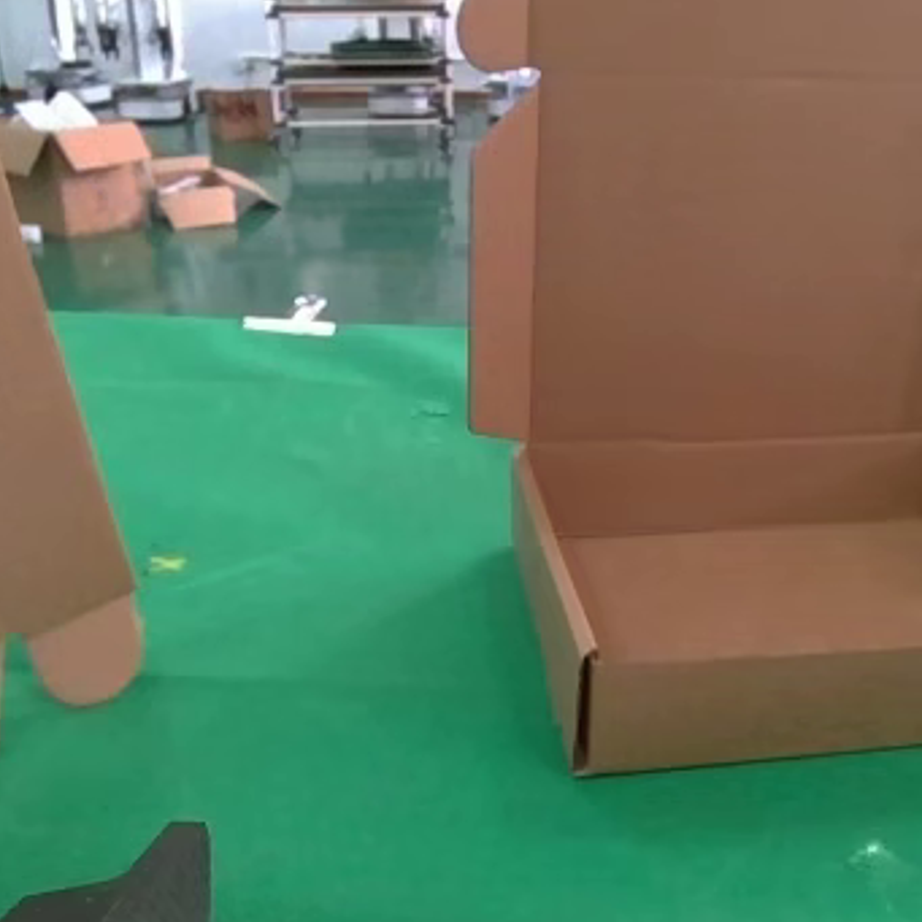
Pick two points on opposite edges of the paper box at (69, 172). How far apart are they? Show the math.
Physical size ≈ 30.0 cm
Edge pixels: (68, 237), (70, 131)
Apparent size = √((70 - 68)² + (237 - 131)²) = 106 px
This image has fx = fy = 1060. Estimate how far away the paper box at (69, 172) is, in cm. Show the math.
Distance from the camera = focal length · physical size / apparent size = 1060 · 30.0 / 106 = 300.0 cm
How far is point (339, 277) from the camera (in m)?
2.998
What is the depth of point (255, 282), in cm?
289.5
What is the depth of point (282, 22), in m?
4.426
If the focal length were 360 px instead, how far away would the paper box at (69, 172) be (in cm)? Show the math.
Distance from the camera = focal length · physical size / apparent size = 360 · 30.0 / 106 = 101.9 cm
